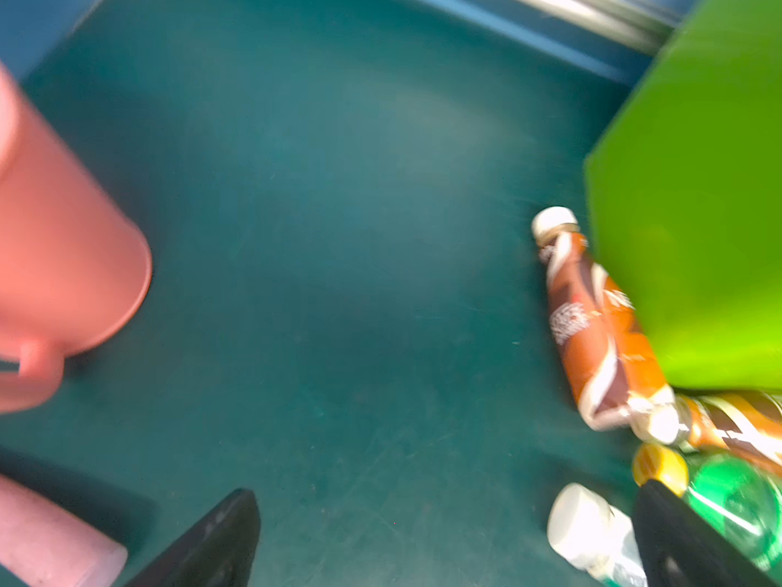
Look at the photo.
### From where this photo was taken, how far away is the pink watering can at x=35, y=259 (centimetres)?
Looks like 16 cm.

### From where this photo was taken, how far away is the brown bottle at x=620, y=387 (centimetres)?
Looks like 23 cm.

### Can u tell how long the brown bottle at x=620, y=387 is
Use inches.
I'd say 6 in.

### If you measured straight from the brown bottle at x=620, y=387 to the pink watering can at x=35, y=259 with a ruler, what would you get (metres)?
Estimated: 0.30 m.

